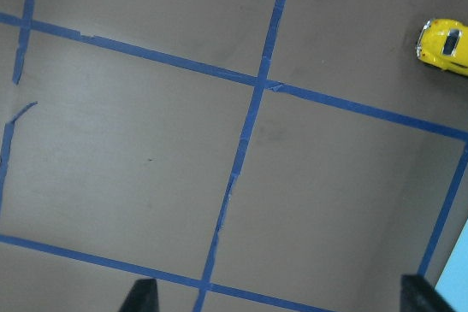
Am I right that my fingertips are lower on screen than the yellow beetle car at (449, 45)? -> yes
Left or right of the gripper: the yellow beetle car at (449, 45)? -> right
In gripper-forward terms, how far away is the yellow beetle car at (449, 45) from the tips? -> approx. 23.2cm
